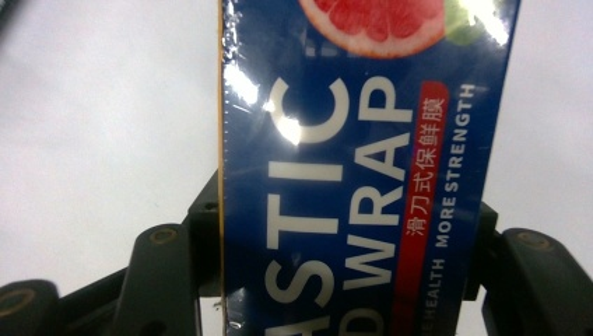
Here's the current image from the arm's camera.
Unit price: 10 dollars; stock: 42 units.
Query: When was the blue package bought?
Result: The photo can't show when it was bought.
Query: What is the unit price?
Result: 10 dollars
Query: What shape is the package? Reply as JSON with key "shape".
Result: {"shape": "rectangular"}
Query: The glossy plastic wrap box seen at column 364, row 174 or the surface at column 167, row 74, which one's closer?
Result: The glossy plastic wrap box seen at column 364, row 174 is closer to the camera.
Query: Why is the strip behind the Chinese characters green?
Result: The strip behind the Chinese characters is actually red, not green.
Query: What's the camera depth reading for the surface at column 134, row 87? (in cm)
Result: 19.4 centimeters.
